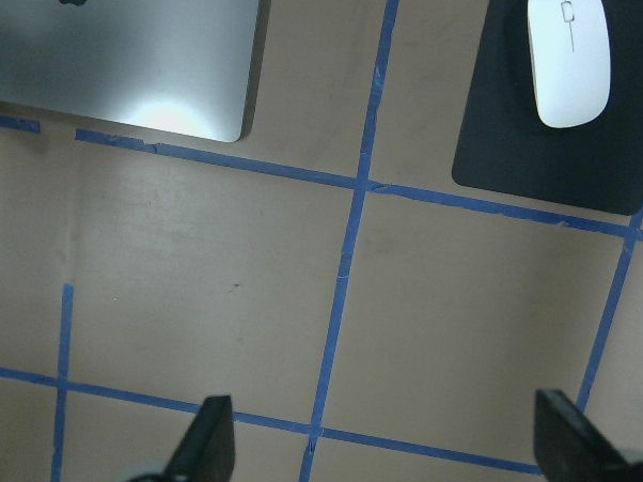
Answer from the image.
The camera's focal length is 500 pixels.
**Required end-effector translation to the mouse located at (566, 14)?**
For the tool tip to get to the mouse located at (566, 14), move it 15.5 cm to the right, 19.2 cm up and 23.6 cm forward.

